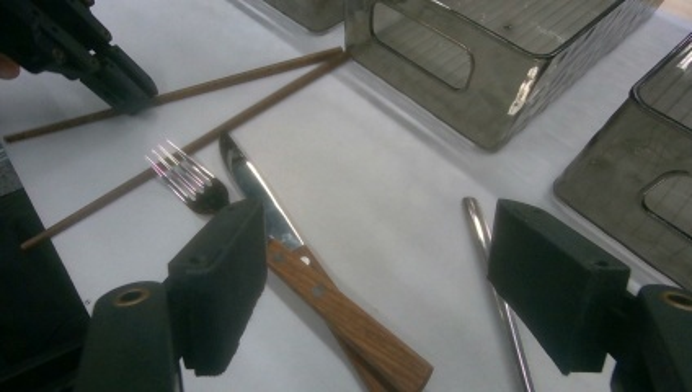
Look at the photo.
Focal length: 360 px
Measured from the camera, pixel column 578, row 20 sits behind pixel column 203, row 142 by 7.4 centimetres.
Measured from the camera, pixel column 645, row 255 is 19.1 centimetres away.
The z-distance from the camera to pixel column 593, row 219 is 20.4 centimetres.
